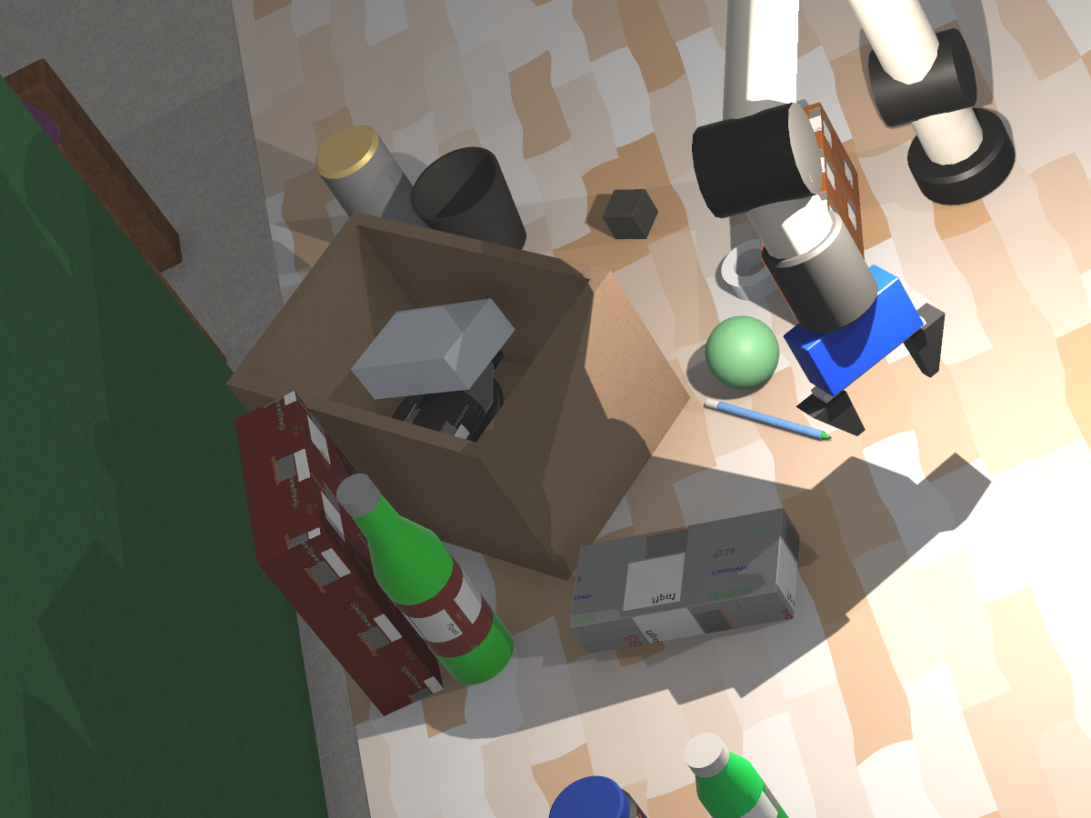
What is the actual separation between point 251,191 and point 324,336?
5.503ft

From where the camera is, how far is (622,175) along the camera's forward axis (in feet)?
9.404

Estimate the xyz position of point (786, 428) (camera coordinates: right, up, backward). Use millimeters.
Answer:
(201, -16, -2567)

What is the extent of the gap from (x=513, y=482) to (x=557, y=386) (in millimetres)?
87

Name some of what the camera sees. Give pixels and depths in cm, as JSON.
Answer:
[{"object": "ball", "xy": [742, 353], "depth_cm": 257.6}, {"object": "pen", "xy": [766, 419], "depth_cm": 258.0}]

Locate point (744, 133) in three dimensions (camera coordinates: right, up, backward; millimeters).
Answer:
(139, 193, -2163)

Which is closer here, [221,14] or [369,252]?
[369,252]

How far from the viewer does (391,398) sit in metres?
2.789

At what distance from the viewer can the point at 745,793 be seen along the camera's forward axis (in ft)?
7.285

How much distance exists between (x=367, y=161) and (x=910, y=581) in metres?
0.722

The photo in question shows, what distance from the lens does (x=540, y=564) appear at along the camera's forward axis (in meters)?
2.577

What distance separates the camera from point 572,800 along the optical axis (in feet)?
7.365

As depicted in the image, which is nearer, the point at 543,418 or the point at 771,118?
the point at 771,118

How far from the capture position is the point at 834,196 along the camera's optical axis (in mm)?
2616

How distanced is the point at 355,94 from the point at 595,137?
0.321m

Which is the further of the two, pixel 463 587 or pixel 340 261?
pixel 340 261

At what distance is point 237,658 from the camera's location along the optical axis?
348.7 centimetres

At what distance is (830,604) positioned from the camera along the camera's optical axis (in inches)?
95.82
